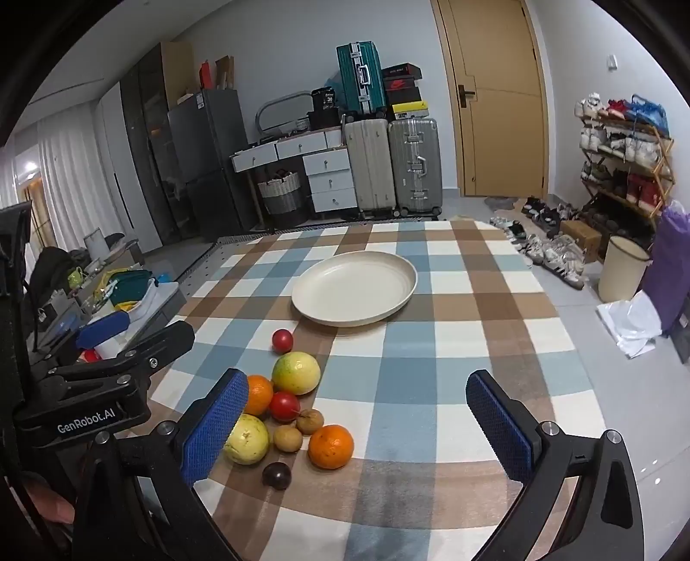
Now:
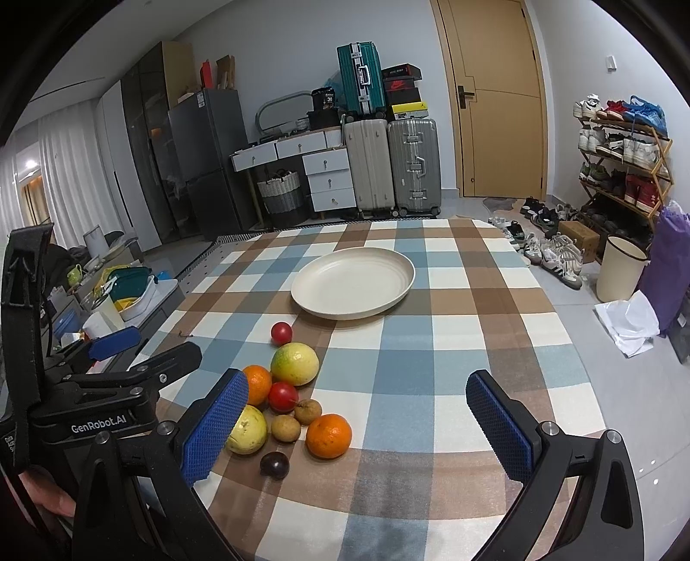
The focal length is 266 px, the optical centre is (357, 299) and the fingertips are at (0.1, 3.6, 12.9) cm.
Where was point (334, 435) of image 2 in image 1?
[336, 446]
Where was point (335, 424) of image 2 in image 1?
[337, 436]
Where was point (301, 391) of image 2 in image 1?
[303, 400]
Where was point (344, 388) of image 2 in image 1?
[346, 397]
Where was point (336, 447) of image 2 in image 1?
[338, 458]
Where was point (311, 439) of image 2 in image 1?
[313, 450]
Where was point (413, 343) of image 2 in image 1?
[415, 351]
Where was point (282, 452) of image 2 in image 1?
[284, 462]
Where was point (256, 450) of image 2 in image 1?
[258, 461]
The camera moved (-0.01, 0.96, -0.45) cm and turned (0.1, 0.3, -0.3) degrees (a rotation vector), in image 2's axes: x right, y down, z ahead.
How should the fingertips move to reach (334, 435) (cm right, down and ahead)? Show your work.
Match in image 1: (336, 446)
Lens distortion: too large to triangulate
Depth by eye ≈ 20.0 cm
Right of the camera ≈ -1.9 cm
Down from the camera ≈ 11.3 cm
Offset = (right, down, depth) − fingertips = (-1.9, 11.3, 20.0) − (0.1, 3.6, 12.9) = (-2.0, 7.7, 7.1) cm
Would closing now pinch that exact spot? no
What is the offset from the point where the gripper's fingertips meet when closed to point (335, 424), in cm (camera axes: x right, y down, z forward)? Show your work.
Match in image 1: (337, 436)
Lens distortion: too large to triangulate
Depth by eye ≈ 20.8 cm
Right of the camera ≈ -1.9 cm
Down from the camera ≈ 10.7 cm
Offset = (right, down, depth) − fingertips = (-1.9, 10.7, 20.8) − (0.1, 3.6, 12.9) = (-2.0, 7.1, 7.9) cm
Would closing now pinch that exact spot? no
